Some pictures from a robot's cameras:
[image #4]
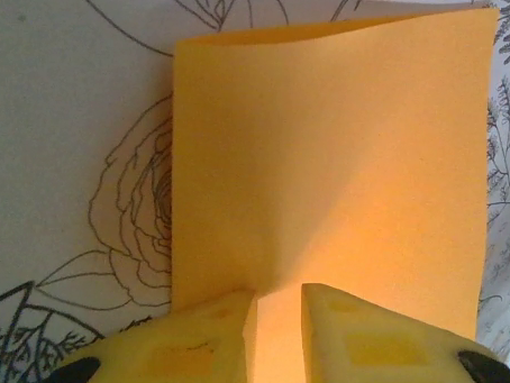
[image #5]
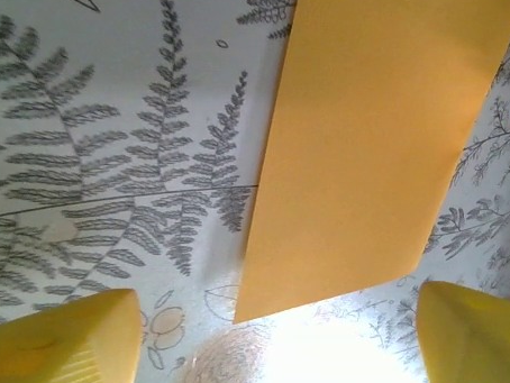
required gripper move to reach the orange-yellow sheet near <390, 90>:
37 millimetres right, 26 millimetres up and 66 millimetres forward
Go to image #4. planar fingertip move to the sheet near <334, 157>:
11 millimetres right and 30 millimetres up
